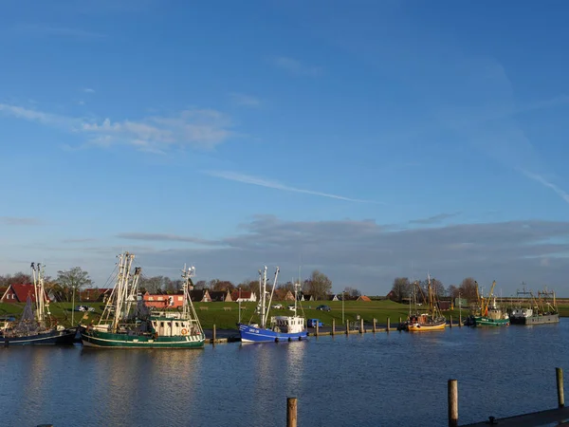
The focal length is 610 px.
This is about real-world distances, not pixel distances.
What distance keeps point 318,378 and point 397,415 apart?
1881cm

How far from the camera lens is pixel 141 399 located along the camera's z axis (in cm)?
4806

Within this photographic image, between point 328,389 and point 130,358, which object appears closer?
point 328,389

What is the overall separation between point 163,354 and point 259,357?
12.7m

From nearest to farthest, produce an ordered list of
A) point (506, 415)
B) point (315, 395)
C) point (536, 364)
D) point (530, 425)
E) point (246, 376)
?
point (530, 425), point (506, 415), point (315, 395), point (246, 376), point (536, 364)

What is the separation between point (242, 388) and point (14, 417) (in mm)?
19295

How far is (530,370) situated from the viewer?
6731 cm

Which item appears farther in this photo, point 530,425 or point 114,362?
point 114,362

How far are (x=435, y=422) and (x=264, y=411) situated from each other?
12.1 metres

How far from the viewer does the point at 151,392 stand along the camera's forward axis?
169 ft

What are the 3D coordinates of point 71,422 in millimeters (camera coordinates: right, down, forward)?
(-14046, 13796, 40281)

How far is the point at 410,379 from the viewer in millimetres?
60656

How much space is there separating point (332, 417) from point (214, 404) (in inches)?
385

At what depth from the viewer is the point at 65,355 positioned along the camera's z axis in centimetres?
7681

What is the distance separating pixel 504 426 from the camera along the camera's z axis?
1207 inches

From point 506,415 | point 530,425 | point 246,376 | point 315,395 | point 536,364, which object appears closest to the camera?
point 530,425

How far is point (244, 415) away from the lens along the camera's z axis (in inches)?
1690

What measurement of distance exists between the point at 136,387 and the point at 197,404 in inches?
380

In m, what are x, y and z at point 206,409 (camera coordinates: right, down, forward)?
(-5.75, 14.38, 44.84)

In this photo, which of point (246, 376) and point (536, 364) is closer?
point (246, 376)

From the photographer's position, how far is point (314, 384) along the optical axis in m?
56.9

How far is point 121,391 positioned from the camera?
51812 millimetres

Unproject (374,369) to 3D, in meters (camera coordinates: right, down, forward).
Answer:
(9.91, 17.25, 67.50)
